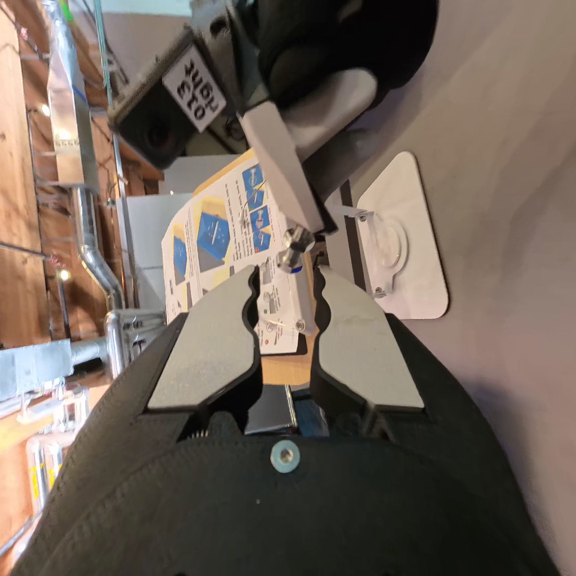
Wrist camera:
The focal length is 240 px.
What's the distance to the bolt located at [294, 249] from the camera position in centimetres?

11.8 centimetres

What's the distance to the white base plate located at [405, 237] from the camera position in centimetres?

33.6 centimetres

What's the distance to the point at [55, 190] from the camera position in centimetres?

303.1 centimetres

What's the distance to the point at [540, 280] from the camera position in centimetres?

19.7 centimetres

What's the distance to the point at [32, 473] from the camera position in centimetres?

220.4 centimetres

